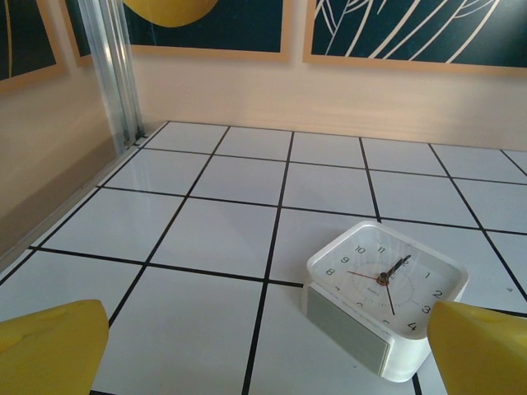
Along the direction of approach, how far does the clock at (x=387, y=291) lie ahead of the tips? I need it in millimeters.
90 mm

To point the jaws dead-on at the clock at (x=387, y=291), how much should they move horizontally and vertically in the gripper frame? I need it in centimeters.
Right by 7.8 cm and down by 7.1 cm

